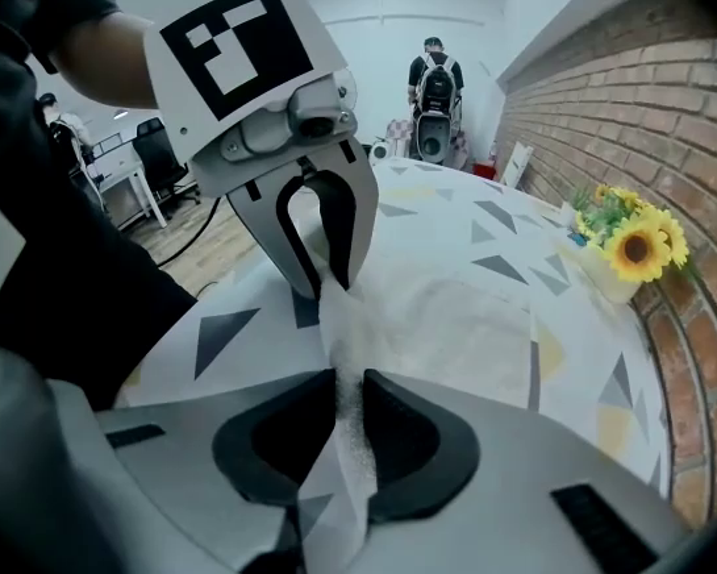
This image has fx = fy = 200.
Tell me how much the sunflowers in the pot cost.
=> I can't tell what the sunflowers cost from a photo.
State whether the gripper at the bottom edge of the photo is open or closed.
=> Its jaws are nearly closed, pinching a strip of white material between them.
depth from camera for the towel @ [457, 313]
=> 17.8 centimeters
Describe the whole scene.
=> Two grippers hold a piece of thin white material above a table covered with a white cloth patterned with grey and yellow triangles. Sunflowers in a pale pot stand at the right beside a brick wall. In the background are a person wearing a backpack-like device, another person near a desk, and a black office chair.
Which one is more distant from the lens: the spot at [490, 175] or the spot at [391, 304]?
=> The spot at [490, 175]
